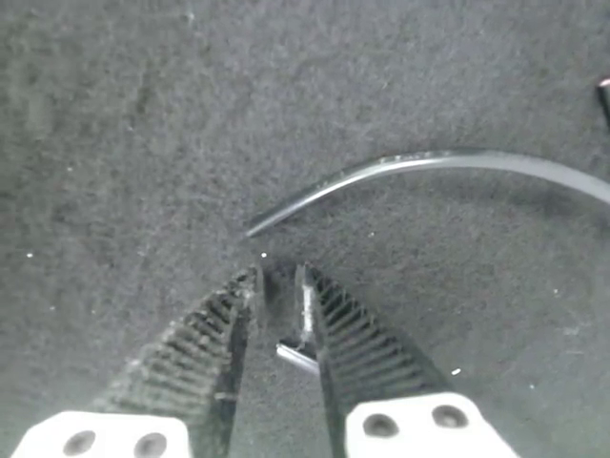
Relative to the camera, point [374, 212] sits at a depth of 118 millimeters.
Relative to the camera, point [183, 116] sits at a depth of 109 millimeters.
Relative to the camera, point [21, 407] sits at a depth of 137 millimeters.
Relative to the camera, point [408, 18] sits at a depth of 103 millimeters.
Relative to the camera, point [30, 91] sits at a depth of 107 millimeters.
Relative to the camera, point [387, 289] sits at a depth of 126 millimeters.
